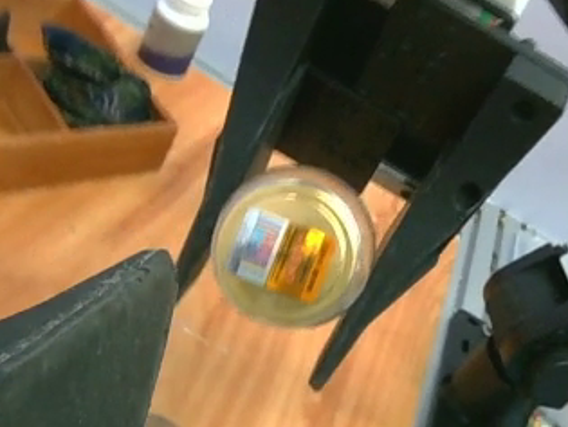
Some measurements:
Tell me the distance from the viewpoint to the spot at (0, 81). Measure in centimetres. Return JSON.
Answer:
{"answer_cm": 54.6}
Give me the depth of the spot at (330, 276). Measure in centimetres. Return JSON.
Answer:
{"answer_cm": 18.7}
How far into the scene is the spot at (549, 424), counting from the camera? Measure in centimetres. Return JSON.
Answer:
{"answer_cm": 56.9}
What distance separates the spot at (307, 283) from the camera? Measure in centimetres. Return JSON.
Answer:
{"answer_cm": 18.7}
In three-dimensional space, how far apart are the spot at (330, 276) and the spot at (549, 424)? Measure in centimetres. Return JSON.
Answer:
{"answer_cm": 46.3}
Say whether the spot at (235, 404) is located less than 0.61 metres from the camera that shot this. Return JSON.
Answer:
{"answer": true}
